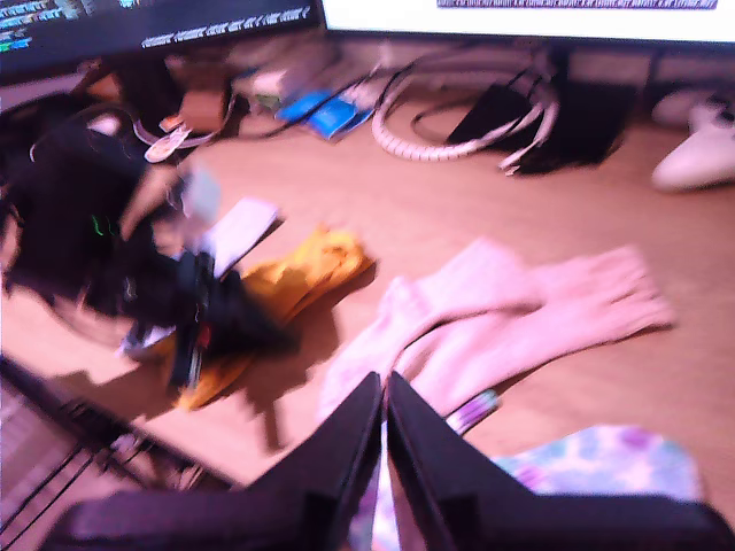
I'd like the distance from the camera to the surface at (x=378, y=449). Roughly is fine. 12 cm
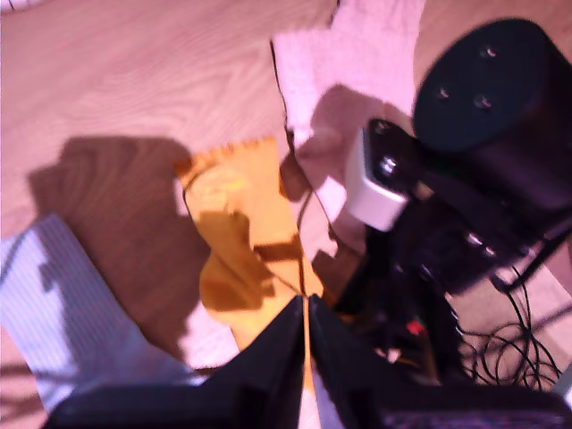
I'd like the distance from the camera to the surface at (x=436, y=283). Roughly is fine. 24 cm
